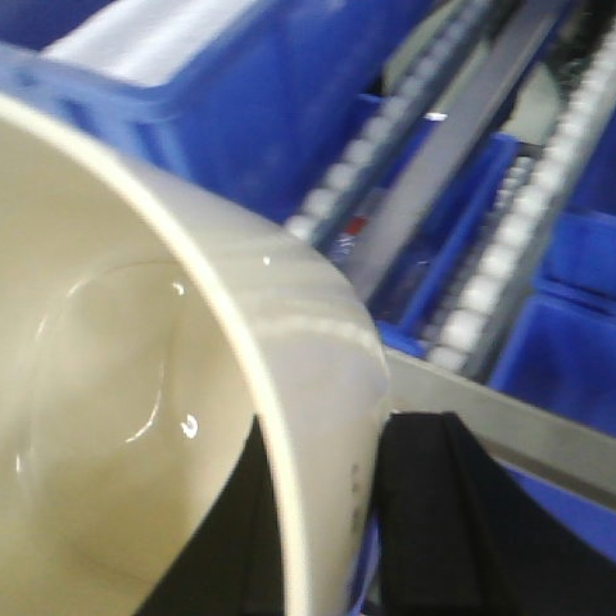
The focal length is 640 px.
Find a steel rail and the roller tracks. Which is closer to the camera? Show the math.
Steel rail: at (585, 463), depth ≈ 40.9 cm
Roller tracks: at (547, 218), depth ≈ 55.1 cm
Depths: 40.9 < 55.1
Closer to the camera: steel rail
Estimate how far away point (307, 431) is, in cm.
8.0
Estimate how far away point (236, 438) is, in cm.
16.7
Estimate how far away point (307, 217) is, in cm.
56.6
